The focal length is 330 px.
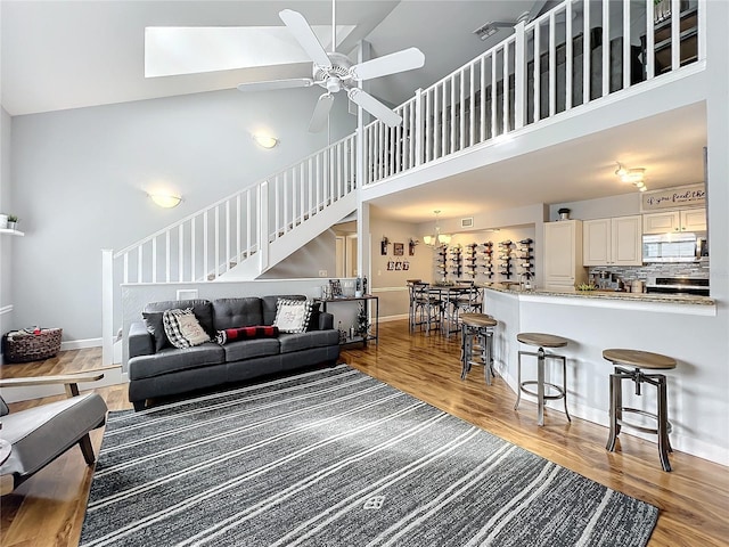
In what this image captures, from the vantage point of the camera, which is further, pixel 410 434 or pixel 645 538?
pixel 410 434

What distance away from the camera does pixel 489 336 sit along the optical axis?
12.3 feet

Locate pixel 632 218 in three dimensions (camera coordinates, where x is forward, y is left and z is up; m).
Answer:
(5.03, -4.10, 0.84)

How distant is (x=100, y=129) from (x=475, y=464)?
6.47m

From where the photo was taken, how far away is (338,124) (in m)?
7.32

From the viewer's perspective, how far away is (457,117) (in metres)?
5.28

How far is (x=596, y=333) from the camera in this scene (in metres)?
2.82

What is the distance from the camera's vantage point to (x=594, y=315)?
9.30ft

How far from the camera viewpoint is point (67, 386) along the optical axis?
2.28 meters

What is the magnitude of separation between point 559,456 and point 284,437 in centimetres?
199

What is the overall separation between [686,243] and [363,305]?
4673mm

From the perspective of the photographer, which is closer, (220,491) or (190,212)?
(220,491)

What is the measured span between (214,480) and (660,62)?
4.99 m

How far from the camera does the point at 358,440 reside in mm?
2498

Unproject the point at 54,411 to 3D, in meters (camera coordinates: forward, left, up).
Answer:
(1.96, 1.84, -0.82)

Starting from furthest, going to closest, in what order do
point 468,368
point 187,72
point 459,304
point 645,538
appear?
point 459,304
point 187,72
point 468,368
point 645,538

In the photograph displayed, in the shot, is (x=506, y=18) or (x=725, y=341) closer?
(x=725, y=341)

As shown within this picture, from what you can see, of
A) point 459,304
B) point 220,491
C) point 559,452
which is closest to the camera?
point 220,491

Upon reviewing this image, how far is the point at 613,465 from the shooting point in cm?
217

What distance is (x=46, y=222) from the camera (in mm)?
4660

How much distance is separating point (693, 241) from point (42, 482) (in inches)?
281

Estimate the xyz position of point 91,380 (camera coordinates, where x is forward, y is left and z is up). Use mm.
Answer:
(2248, 1863, -727)

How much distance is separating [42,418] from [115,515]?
27.5 inches
